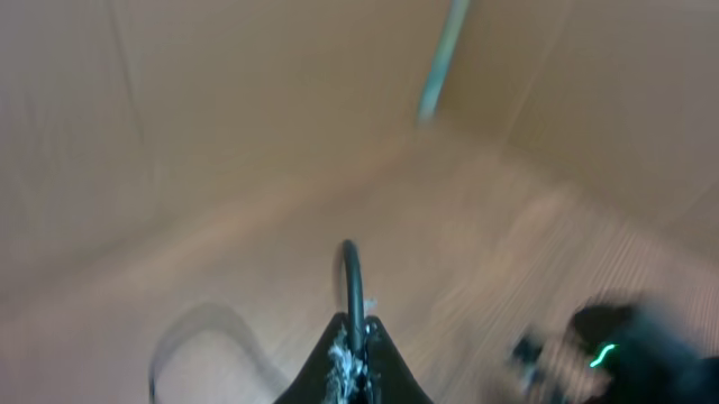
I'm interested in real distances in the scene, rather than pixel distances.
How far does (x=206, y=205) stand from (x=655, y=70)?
836mm

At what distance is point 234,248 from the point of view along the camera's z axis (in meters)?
0.605

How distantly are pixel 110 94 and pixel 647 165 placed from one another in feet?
3.029

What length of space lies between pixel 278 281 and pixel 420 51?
23.85 inches

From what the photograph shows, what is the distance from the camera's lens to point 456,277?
2.063 feet

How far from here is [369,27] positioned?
674 millimetres

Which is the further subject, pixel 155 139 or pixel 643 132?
pixel 643 132

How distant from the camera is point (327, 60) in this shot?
642mm

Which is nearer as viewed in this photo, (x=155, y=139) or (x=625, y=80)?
(x=155, y=139)

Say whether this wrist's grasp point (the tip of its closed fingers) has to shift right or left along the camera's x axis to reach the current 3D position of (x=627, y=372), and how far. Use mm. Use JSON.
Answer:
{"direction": "right", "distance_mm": 217}

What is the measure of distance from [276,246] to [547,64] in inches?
26.31

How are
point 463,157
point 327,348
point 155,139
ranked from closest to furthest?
point 327,348 < point 155,139 < point 463,157

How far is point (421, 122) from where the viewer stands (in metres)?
1.020

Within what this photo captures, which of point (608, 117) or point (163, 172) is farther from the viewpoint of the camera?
point (608, 117)

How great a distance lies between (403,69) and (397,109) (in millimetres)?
102

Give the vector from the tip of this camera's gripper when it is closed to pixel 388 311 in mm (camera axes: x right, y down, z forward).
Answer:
(43, 132, 463)

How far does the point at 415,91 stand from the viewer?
914mm

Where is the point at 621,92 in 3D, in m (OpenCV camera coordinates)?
(0.509, -0.216, 0.705)

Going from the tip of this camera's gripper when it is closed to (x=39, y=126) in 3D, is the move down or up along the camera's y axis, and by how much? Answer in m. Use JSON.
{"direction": "up", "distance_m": 0.116}

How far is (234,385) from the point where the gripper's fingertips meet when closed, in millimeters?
430

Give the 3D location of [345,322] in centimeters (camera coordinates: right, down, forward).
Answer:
(-0.4, 2.8, 8.5)

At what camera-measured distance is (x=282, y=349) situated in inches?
19.34

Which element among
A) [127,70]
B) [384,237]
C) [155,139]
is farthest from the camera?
[384,237]

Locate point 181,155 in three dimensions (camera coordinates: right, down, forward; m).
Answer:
(-0.262, -0.070, 0.530)

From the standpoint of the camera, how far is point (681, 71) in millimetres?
636

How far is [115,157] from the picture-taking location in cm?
46.2

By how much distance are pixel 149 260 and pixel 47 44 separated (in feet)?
1.060
